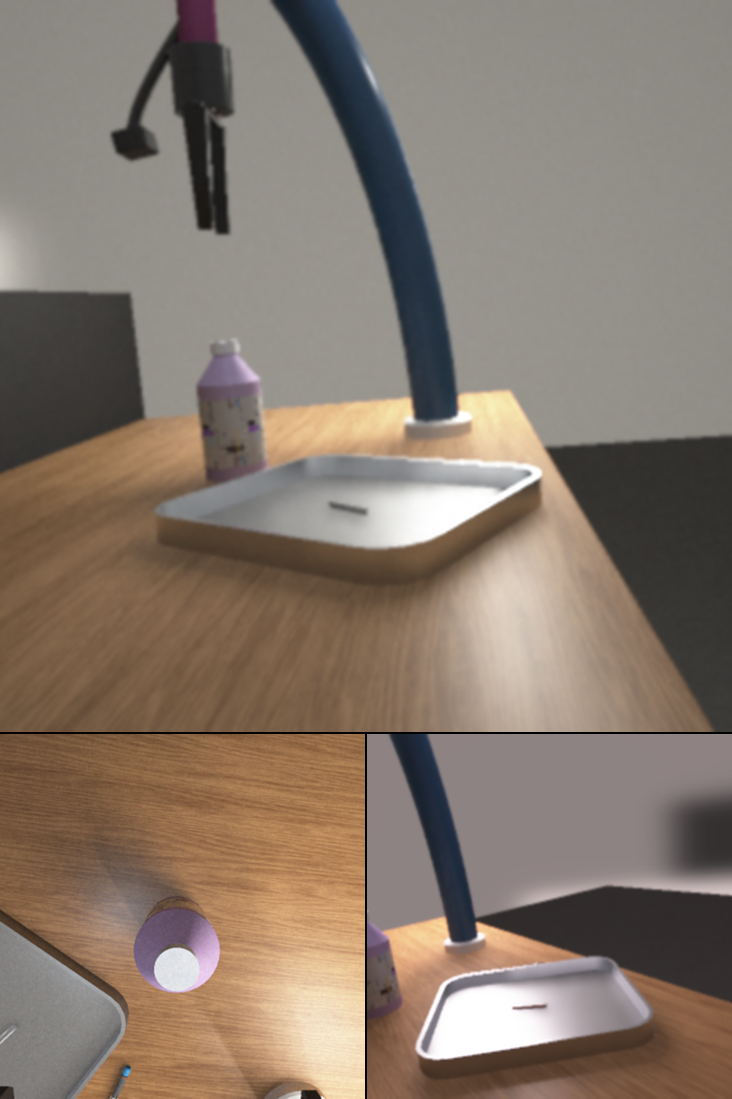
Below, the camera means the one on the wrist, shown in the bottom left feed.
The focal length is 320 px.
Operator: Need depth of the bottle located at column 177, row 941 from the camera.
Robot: 9.1 in
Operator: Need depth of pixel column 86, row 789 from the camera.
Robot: 13.3 in
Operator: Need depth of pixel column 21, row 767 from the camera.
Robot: 13.1 in
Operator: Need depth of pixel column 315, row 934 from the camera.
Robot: 14.4 in
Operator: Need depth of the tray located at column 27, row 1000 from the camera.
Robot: 14.5 in
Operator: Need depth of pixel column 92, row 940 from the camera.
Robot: 14.3 in
